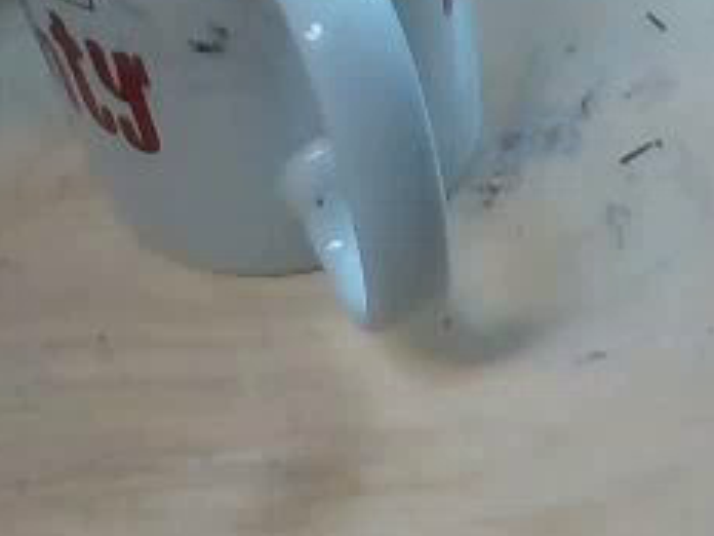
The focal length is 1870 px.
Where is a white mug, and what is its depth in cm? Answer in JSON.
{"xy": [220, 23], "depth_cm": 31.1}
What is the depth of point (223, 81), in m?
0.323
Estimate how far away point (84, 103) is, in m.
0.341
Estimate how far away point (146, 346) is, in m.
0.364
